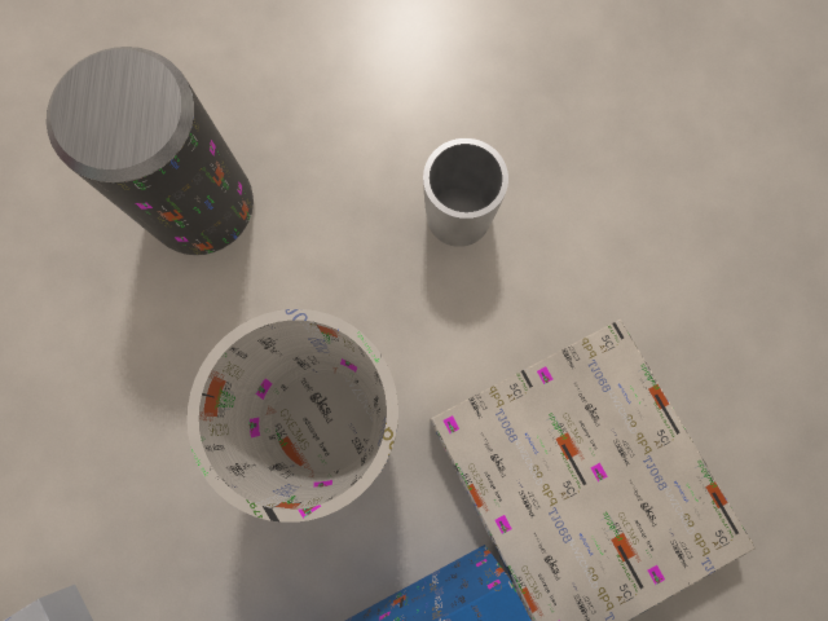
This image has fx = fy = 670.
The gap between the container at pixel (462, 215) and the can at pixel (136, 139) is 10.4 cm.
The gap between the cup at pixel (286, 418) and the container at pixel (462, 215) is 8.3 cm.
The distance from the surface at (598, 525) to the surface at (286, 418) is 18.0 cm.
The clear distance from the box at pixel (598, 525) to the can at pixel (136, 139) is 15.9 cm.
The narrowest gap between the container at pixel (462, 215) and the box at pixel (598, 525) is 8.1 cm.
